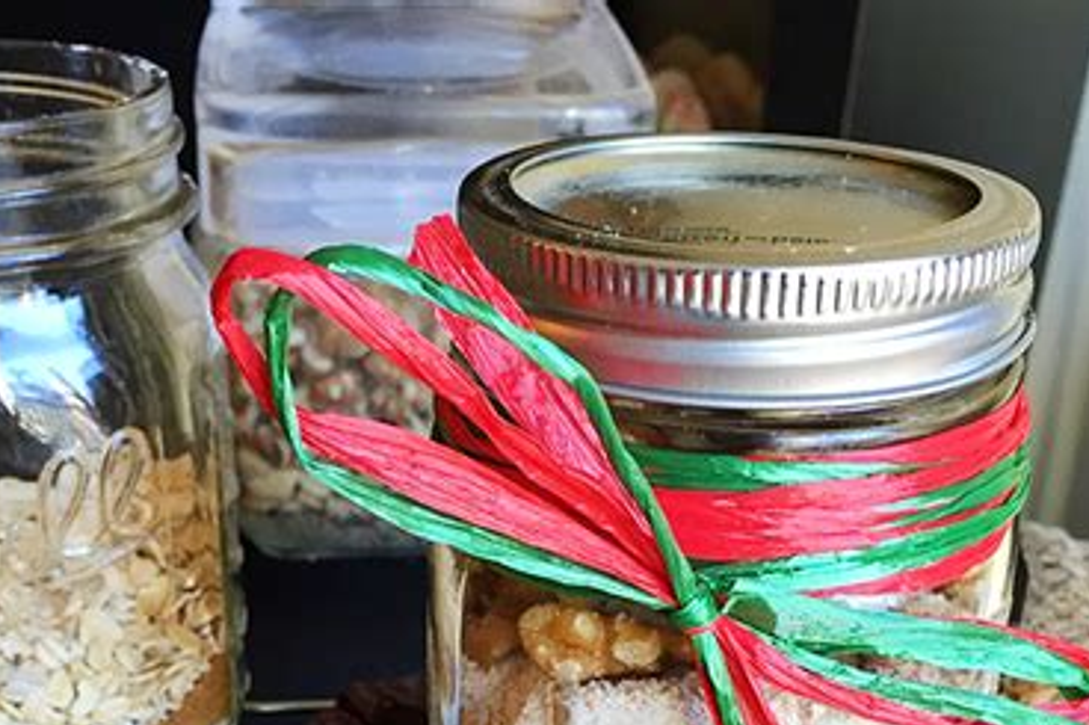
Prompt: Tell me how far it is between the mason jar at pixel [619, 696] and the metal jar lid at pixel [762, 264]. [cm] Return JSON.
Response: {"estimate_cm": 7.3}

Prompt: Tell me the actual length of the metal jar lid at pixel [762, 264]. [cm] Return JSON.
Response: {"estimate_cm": 8.1}

